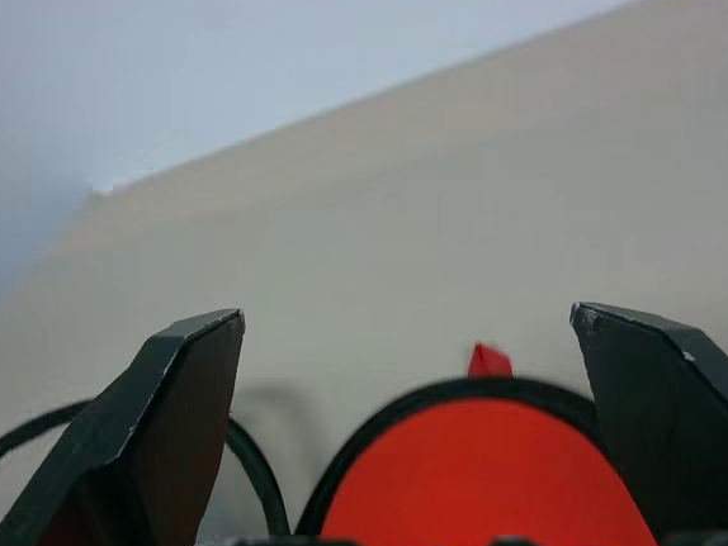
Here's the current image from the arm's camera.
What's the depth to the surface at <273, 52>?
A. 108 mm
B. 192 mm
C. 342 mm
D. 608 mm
D
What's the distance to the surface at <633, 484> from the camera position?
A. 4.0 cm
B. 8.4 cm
B
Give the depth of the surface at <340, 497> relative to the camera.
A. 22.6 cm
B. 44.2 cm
A
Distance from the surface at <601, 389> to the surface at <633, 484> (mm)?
17 mm
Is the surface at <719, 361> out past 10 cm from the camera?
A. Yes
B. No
B
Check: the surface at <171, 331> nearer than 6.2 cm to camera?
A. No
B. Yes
A
